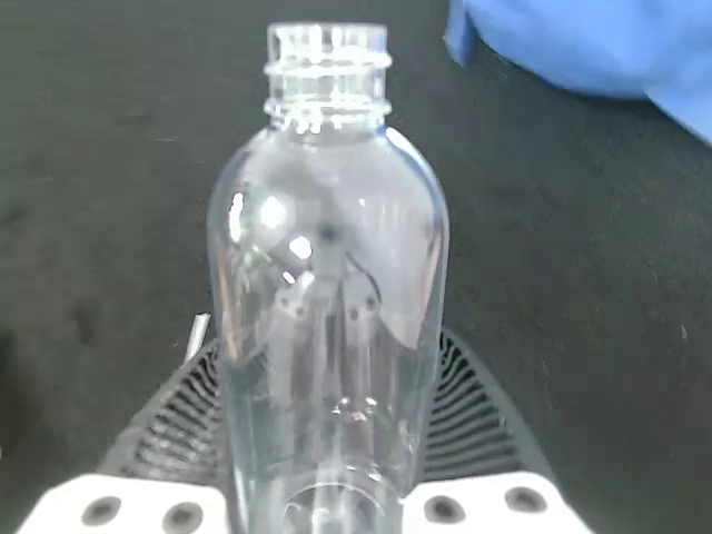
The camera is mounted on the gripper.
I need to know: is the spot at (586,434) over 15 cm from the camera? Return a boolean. true
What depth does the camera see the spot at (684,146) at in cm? That's 24.1 cm.
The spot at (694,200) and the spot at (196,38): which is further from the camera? The spot at (196,38) sits farther back.
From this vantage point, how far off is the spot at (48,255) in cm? Maybe 26.7 cm.
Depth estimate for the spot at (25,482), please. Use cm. Estimated at 23.2 cm.
